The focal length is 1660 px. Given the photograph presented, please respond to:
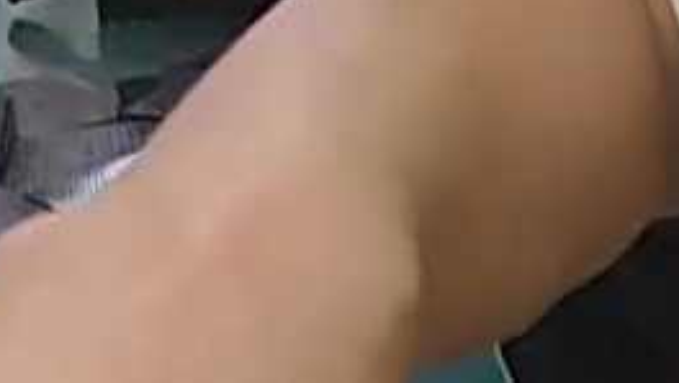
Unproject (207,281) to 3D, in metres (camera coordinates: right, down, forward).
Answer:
(-0.014, 0.010, 0.176)

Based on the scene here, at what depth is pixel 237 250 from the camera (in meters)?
0.18

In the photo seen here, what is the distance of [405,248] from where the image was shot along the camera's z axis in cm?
20.3

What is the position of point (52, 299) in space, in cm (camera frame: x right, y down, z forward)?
(-3.1, 1.2, 17.6)

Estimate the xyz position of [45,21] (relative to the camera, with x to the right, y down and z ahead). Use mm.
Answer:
(-185, -106, 1032)

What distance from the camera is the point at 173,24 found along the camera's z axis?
1013 millimetres

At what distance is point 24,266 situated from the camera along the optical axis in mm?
186

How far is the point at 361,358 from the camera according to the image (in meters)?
0.18

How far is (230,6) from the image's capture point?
100.1 centimetres

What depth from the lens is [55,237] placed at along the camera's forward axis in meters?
0.19

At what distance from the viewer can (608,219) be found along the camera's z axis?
34.8 centimetres

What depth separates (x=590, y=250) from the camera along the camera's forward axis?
349mm
